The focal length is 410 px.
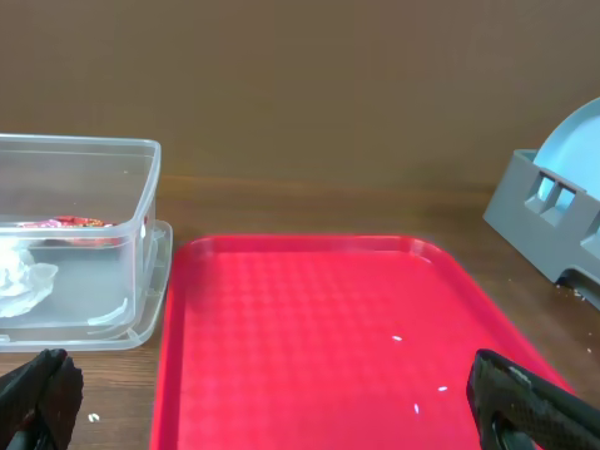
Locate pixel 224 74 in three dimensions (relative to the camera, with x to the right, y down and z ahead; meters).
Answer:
(-0.101, -0.202, 0.541)

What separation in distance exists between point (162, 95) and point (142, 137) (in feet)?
0.22

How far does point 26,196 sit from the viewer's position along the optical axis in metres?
0.42

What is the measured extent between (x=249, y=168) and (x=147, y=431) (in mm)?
421

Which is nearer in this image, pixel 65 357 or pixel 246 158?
pixel 65 357

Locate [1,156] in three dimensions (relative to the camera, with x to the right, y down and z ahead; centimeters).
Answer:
(-30.3, -7.0, 39.2)

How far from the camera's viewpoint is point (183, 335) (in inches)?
12.79

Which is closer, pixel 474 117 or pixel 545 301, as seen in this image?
pixel 545 301

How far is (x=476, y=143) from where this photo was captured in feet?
2.12

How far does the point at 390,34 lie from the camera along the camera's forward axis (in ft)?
1.79

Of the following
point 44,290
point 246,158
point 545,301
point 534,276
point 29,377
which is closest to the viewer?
point 29,377

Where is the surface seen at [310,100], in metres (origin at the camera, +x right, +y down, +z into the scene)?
(0.013, -0.175, 0.575)

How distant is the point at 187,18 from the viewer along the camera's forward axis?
0.50 m

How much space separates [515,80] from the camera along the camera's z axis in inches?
23.78

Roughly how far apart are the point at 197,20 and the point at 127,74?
0.12 metres

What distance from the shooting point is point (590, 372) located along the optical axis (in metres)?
0.35

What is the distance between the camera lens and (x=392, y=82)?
0.58 meters

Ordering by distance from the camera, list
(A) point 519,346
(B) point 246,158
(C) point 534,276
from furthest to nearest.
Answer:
(B) point 246,158 → (C) point 534,276 → (A) point 519,346

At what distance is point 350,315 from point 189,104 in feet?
1.20

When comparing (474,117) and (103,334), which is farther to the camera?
(474,117)

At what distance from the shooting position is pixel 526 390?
7.6cm

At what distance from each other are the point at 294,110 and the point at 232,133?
0.312ft

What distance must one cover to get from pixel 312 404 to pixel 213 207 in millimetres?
309
